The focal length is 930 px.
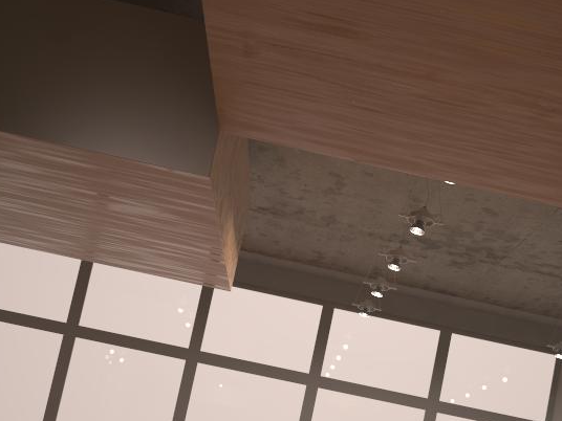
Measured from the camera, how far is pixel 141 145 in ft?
11.3

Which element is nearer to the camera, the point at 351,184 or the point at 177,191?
the point at 177,191

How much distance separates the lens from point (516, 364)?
25.1 ft

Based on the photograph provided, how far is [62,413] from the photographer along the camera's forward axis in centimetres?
748

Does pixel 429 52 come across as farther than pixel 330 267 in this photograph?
No

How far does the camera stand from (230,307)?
7.75m

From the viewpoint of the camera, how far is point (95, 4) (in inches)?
142

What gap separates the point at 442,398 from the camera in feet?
24.8

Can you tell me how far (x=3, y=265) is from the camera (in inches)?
307

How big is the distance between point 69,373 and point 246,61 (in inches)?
208

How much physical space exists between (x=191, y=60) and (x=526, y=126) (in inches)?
51.6

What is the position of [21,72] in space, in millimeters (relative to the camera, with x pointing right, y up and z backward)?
(-927, 481, -3518)

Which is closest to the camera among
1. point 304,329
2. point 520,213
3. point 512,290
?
point 520,213

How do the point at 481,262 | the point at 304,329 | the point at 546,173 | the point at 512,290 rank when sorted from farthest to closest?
the point at 304,329, the point at 512,290, the point at 481,262, the point at 546,173

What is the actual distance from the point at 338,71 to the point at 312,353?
512 cm

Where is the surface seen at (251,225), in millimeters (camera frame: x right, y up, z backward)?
(-222, -119, -7043)

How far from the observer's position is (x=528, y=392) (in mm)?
7595

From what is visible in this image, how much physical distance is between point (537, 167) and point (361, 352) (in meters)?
4.74

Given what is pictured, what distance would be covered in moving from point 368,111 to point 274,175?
110 inches

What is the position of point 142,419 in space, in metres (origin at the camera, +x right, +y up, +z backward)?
(-1.14, -1.70, -7.48)

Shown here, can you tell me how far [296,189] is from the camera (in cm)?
595

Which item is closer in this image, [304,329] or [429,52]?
[429,52]

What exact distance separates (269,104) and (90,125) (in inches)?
28.9
